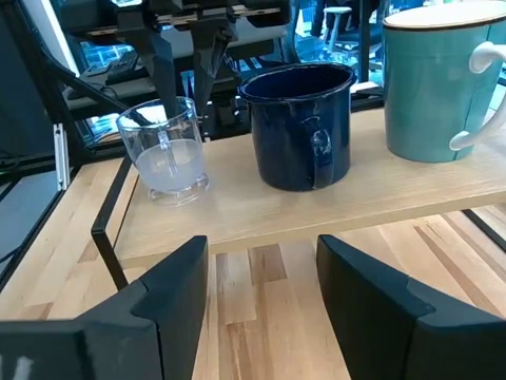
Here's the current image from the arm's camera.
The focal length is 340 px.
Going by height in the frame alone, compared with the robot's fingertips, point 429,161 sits higher.
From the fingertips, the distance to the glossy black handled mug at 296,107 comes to 18 centimetres.
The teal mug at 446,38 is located 24 centimetres from the end effector's fingertips.
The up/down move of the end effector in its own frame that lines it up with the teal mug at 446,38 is 7 centimetres up.
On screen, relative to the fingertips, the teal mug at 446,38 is higher.
